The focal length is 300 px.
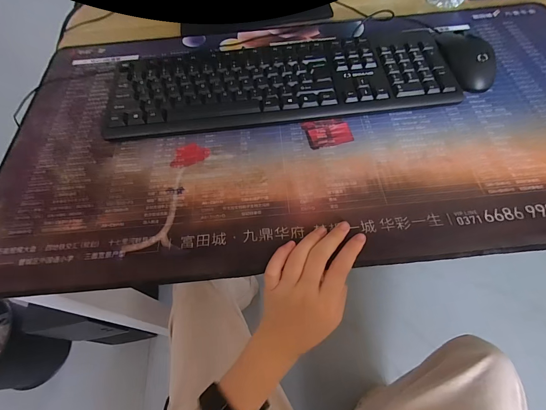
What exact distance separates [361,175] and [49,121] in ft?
1.348

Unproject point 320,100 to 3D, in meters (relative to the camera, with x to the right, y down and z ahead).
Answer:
(0.059, -0.127, 0.362)

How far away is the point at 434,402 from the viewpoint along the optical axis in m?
0.457

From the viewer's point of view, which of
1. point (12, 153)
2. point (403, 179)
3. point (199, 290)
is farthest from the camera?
point (199, 290)

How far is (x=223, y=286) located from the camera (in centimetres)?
53.5

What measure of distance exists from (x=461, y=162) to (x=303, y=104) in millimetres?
190

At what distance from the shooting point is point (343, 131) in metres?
0.360

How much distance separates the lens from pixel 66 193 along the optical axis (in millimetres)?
334

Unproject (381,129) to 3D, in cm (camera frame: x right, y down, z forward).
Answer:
(13.2, -9.1, 35.9)

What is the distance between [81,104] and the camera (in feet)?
1.336

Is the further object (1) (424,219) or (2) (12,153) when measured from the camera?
(2) (12,153)

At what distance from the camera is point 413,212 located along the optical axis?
0.303m

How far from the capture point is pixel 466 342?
0.553 meters

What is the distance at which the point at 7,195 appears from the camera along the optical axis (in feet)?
1.103

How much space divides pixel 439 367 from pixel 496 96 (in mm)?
459

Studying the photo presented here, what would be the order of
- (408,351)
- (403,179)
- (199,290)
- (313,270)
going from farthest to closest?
(408,351), (199,290), (403,179), (313,270)

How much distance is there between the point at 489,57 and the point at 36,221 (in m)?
0.558

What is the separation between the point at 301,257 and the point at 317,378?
0.745 metres

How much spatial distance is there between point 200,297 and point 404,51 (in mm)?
480

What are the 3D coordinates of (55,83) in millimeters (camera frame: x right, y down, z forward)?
(-318, -177, 432)

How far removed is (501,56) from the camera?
0.413 meters

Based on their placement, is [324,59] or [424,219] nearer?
[424,219]

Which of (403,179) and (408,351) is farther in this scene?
(408,351)
